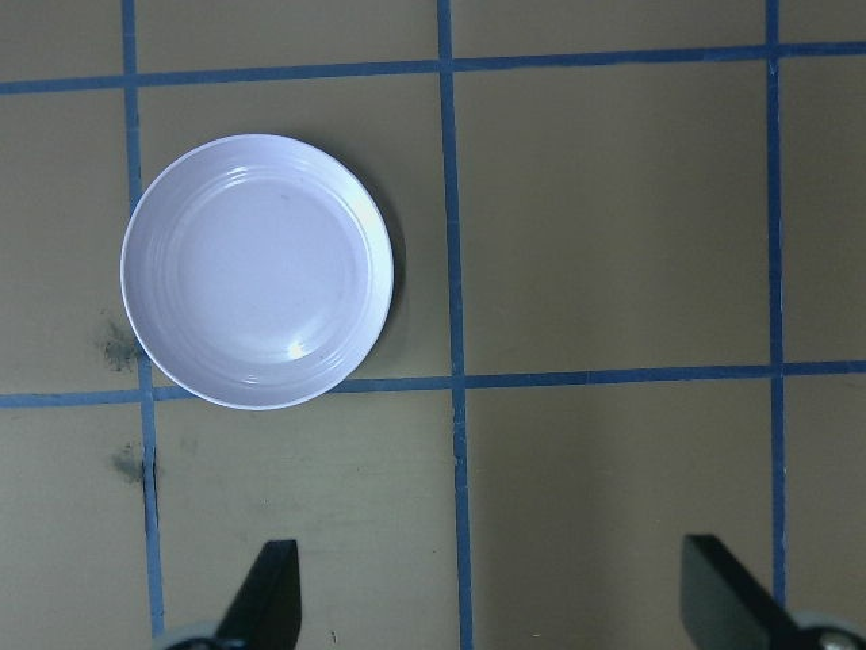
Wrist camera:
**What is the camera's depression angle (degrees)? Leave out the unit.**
87

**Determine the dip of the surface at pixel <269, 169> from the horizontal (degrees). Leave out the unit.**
29

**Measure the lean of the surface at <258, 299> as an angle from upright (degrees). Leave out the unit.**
89

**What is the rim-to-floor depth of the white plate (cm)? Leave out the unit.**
2

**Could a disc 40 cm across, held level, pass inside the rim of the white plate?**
nope

